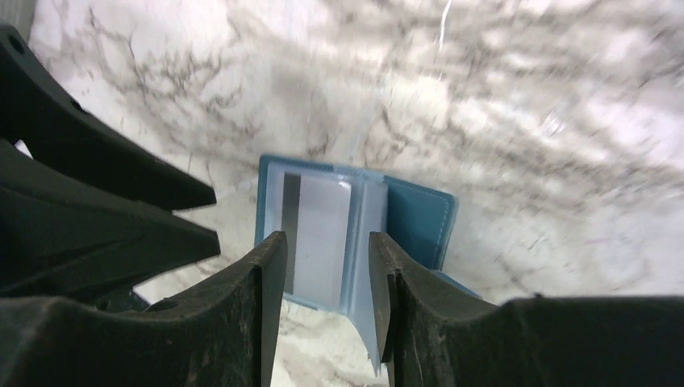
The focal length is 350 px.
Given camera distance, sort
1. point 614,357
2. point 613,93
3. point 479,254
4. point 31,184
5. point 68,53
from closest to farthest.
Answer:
point 614,357 → point 31,184 → point 613,93 → point 479,254 → point 68,53

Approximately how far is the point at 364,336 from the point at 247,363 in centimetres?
15.3

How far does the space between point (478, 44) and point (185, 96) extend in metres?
0.21

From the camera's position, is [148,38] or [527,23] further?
[148,38]

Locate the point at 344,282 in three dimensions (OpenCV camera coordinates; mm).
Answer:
(0, 57, 230)

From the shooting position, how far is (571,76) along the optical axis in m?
0.17

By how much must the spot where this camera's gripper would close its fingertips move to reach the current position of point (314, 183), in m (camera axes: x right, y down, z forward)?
(-0.013, -0.026, 0.080)

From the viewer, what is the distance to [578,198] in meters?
0.18

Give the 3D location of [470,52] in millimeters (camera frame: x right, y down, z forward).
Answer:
(69, -79, 191)

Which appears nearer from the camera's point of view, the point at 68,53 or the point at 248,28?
the point at 248,28

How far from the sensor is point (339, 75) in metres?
0.22

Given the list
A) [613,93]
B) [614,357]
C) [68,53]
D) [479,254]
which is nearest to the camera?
[614,357]

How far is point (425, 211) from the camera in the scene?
21.2cm

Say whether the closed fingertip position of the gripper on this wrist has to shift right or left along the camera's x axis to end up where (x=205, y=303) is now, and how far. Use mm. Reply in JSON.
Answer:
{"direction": "left", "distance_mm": 23}

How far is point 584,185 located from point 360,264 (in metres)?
0.13

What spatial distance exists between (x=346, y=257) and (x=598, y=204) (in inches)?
5.63

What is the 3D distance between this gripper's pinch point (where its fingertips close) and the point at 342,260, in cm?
8.3

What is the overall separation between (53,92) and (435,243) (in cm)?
21.0

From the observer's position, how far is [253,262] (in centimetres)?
10.6

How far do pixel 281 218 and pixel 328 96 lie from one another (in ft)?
0.29

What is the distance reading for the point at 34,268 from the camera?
0.436 ft

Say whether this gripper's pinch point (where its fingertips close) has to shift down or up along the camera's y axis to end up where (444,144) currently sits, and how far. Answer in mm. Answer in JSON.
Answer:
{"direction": "up", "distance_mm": 48}

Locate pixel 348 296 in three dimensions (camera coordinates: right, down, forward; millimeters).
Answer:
(2, 66, 231)

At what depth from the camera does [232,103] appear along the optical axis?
25.5 cm

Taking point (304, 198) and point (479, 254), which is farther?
point (304, 198)

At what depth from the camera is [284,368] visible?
0.27 m

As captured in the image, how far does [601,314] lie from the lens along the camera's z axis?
3.3cm
